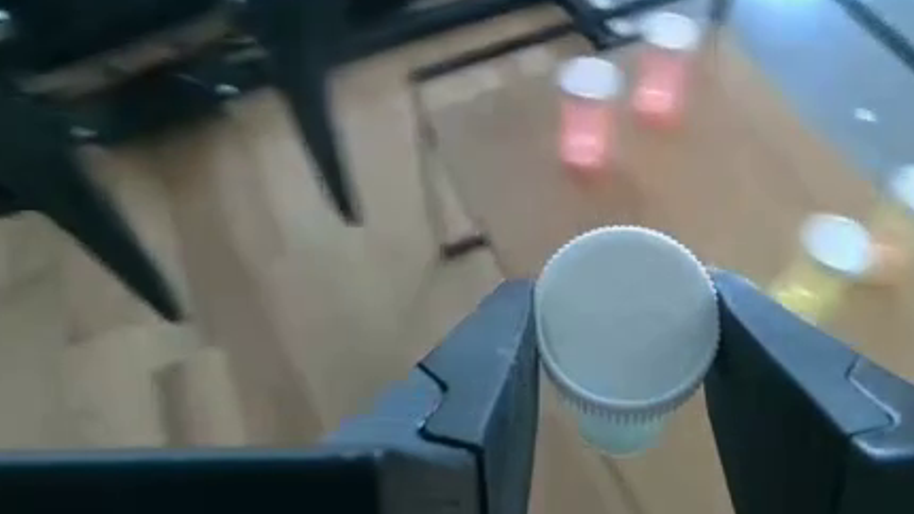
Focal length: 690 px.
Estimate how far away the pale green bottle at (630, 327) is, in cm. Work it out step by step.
Real span ≈ 2.7 cm
Endpoints: (579, 237), (676, 409)
Span in the image = √((676 - 579)² + (409 - 237)²) = 197 px
Depth = focal length · real span / span in the image = 690 · 2.7 / 197 = 9.5 cm
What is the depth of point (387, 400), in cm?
6.6
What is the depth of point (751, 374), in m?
0.080
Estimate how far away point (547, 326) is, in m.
0.094
